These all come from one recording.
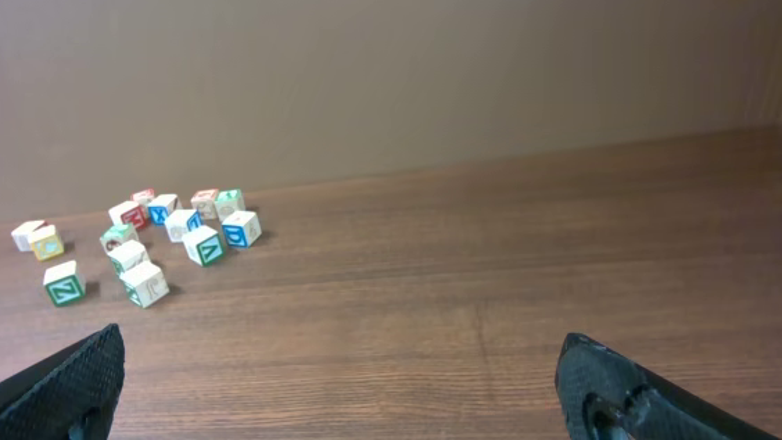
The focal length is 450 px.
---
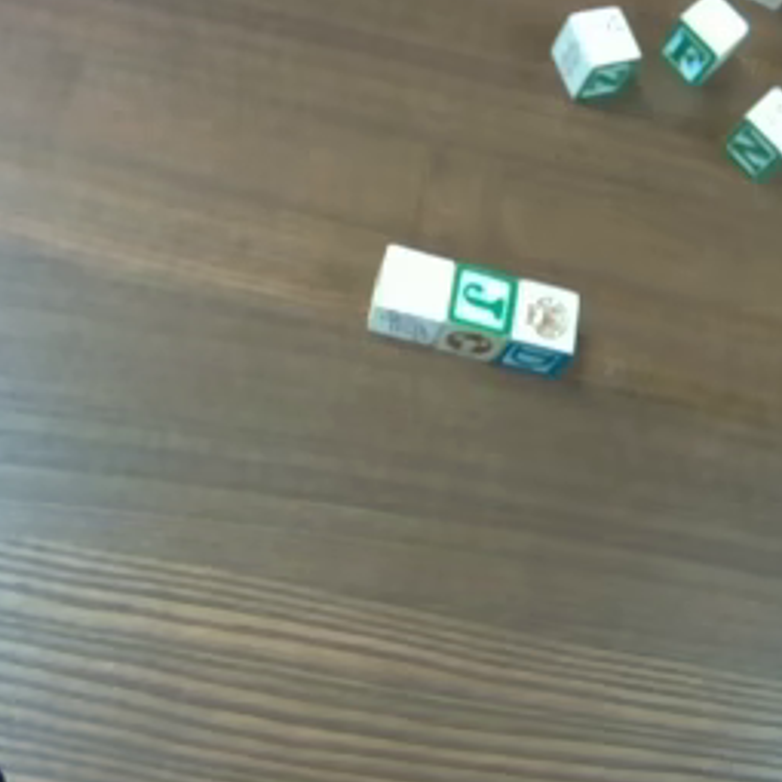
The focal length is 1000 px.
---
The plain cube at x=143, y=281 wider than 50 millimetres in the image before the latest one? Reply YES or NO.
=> NO
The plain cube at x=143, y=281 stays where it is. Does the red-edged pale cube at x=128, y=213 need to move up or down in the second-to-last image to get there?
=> down
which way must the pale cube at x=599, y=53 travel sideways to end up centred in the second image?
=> left
